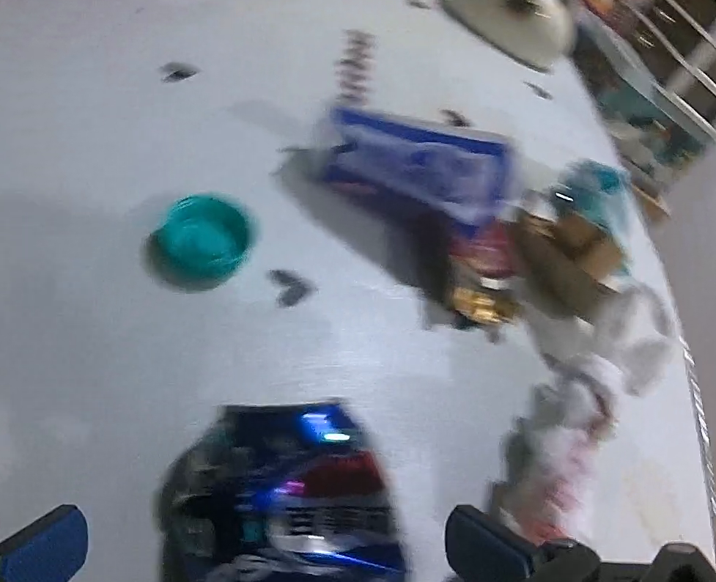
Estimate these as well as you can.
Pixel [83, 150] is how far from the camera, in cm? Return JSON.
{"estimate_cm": 31.2}
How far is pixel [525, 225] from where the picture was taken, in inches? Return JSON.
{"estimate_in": 15.4}
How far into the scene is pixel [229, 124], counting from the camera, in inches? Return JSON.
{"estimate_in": 14.8}
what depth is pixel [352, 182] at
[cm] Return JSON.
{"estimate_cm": 35.1}
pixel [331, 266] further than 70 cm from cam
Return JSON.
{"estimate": false}
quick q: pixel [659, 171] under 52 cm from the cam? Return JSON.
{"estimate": false}
